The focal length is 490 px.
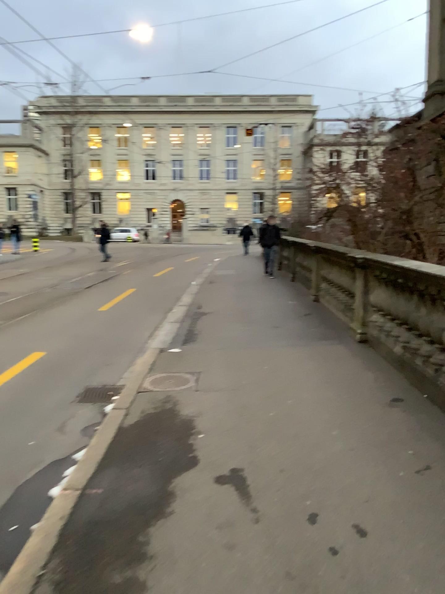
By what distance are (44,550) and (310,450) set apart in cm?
170

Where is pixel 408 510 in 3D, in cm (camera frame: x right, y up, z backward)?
(96, -113, -253)

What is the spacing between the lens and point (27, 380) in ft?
16.1

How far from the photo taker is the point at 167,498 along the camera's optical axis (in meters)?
2.71

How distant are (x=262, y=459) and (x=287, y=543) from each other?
0.83 metres

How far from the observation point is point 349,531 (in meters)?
2.38

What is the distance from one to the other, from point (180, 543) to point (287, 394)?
2096 mm

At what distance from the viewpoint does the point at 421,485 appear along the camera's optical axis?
109 inches

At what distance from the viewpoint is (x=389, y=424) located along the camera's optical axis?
3.58 meters

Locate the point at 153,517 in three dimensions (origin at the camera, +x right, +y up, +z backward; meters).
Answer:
(-0.36, -1.17, -2.54)

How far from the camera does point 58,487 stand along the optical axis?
2951mm

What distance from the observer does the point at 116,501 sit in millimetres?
2705

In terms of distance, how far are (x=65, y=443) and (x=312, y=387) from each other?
2146 mm

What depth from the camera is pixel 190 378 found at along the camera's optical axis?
475 cm

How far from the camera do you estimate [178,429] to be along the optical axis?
3615mm

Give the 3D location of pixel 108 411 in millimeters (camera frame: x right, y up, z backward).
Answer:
(-936, -999, -4078)
